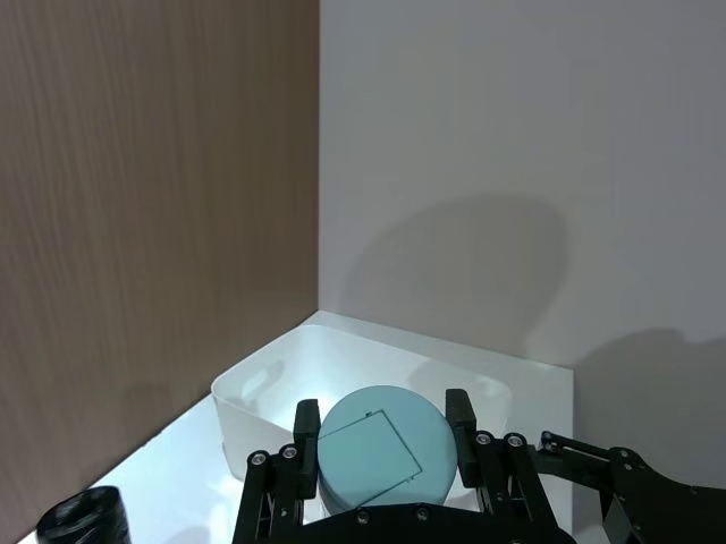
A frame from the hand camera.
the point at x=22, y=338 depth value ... 40 centimeters
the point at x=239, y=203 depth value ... 65 centimeters
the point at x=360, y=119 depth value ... 77 centimeters
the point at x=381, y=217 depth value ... 81 centimeters
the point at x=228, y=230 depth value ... 64 centimeters
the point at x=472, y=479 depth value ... 16 centimeters
